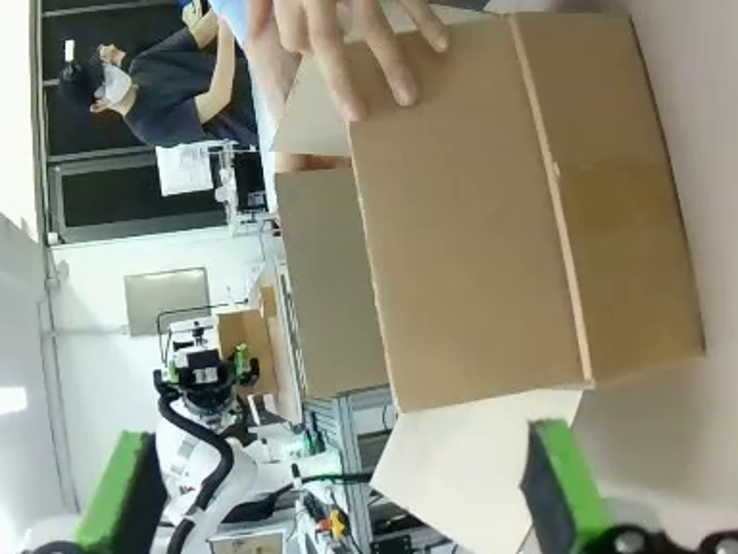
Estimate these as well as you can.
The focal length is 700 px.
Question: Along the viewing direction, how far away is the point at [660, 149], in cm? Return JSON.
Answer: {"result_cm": 46.1}

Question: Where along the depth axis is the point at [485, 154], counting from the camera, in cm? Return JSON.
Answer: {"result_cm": 43.9}

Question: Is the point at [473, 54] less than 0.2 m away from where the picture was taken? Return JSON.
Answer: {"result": false}

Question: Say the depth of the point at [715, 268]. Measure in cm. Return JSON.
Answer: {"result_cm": 44.0}

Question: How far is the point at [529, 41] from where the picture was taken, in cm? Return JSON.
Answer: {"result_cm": 44.8}

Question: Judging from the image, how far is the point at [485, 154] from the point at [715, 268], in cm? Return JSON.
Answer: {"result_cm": 17.8}

